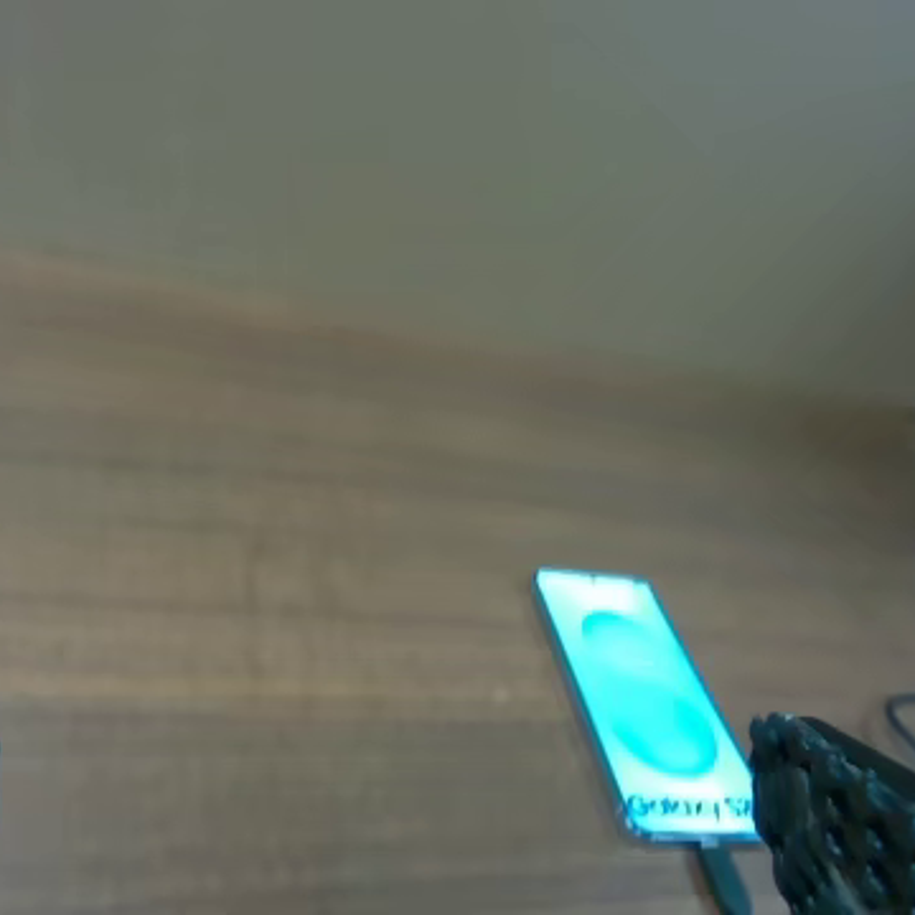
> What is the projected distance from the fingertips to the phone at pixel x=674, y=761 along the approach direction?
approx. 182mm
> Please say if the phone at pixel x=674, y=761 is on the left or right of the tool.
right
